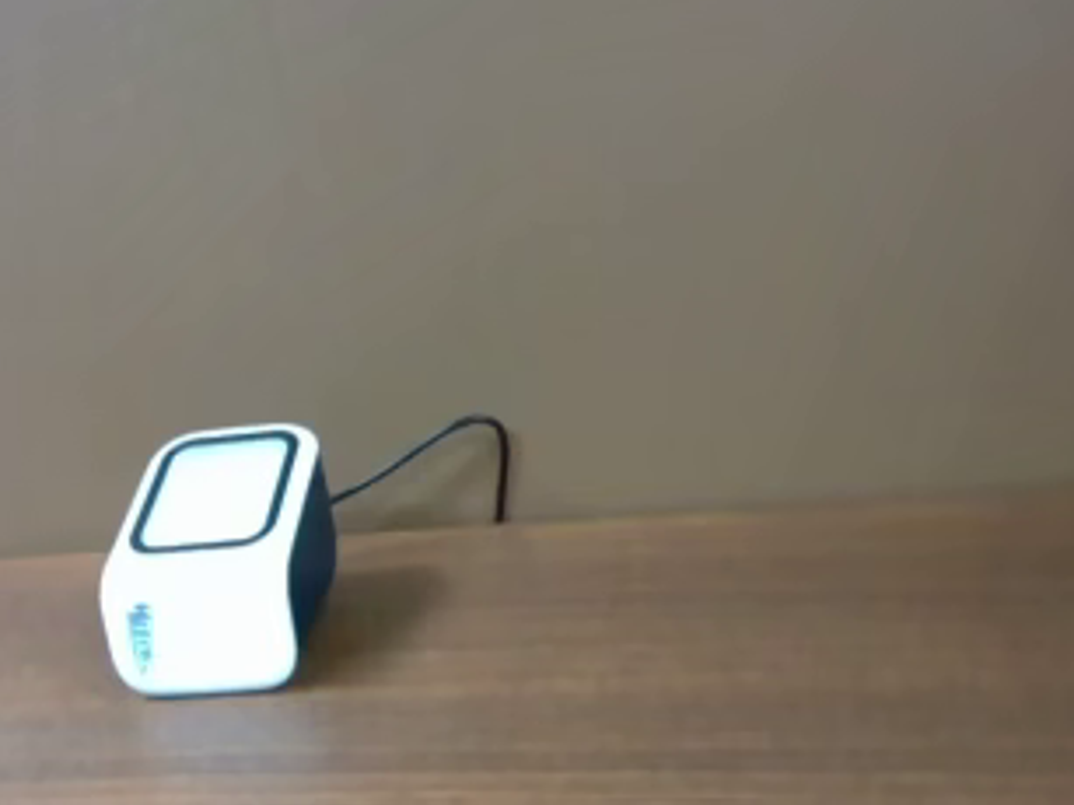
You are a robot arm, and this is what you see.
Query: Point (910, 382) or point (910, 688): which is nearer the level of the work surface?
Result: point (910, 688)
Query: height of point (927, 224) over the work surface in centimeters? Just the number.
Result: 14.2
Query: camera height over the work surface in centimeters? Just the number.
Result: 25.8
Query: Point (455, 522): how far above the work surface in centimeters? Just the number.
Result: 0.0
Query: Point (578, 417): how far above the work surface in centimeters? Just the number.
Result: 5.8
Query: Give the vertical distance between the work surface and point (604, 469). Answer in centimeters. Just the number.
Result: 2.6
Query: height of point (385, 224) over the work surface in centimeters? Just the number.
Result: 17.2
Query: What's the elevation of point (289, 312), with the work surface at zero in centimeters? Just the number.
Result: 13.2
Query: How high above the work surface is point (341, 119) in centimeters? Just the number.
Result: 22.5
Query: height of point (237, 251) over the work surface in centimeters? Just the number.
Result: 16.8
